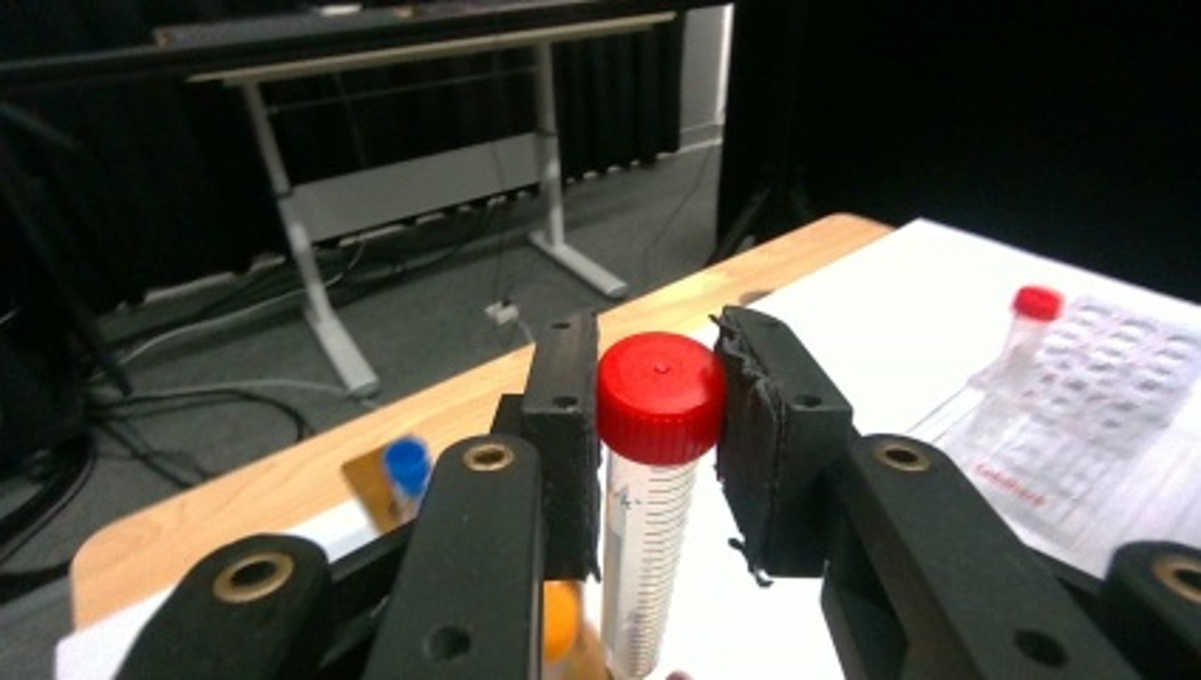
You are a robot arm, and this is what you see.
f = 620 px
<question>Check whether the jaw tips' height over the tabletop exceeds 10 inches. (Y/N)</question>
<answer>N</answer>
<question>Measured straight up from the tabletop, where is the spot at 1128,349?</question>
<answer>Its height is 2.4 inches.</answer>
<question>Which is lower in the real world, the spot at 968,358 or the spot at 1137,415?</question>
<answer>It's the spot at 968,358.</answer>
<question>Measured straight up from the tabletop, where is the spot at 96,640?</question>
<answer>Its height is 0.6 inches.</answer>
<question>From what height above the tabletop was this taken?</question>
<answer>It's 11.1 inches up.</answer>
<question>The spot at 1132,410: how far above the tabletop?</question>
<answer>Its height is 2.3 inches.</answer>
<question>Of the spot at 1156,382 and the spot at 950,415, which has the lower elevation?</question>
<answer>It's the spot at 950,415.</answer>
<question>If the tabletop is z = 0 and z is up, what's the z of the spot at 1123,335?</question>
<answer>Its height is 2.4 inches.</answer>
